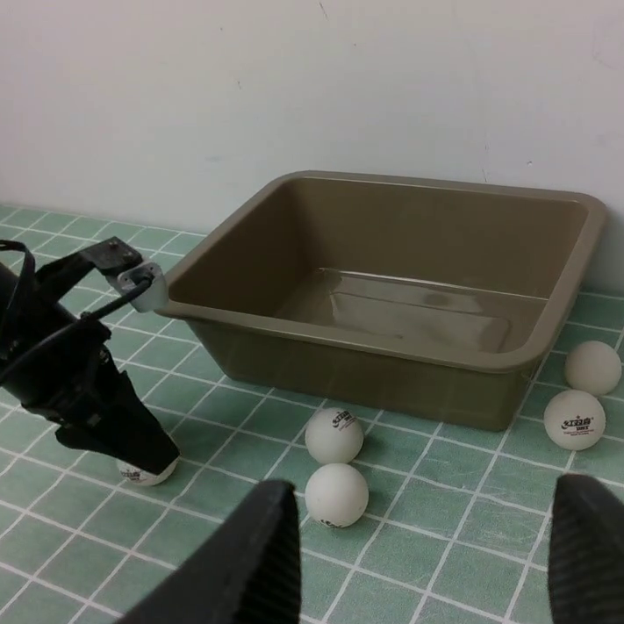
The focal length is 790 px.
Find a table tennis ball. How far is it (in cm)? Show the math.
Location: (591, 361)
Endpoints: (567, 357), (620, 377)
Size in pixels = √((620 - 567)² + (377 - 357)²) = 57 px
Actual size ≈ 3.9 cm
Distance = focal length · actual size / size in pixels = 790 · 3.9 / 57 = 54.1 cm
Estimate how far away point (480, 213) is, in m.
0.664
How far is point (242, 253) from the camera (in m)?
0.678
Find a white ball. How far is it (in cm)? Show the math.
Location: (338, 485)
Endpoints: (322, 523), (351, 466)
Size in pixels = √((351 - 322)² + (523 - 466)²) = 64 px
Actual size ≈ 3.9 cm
Distance = focal length · actual size / size in pixels = 790 · 3.9 / 64 = 48.1 cm
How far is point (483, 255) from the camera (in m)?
0.683
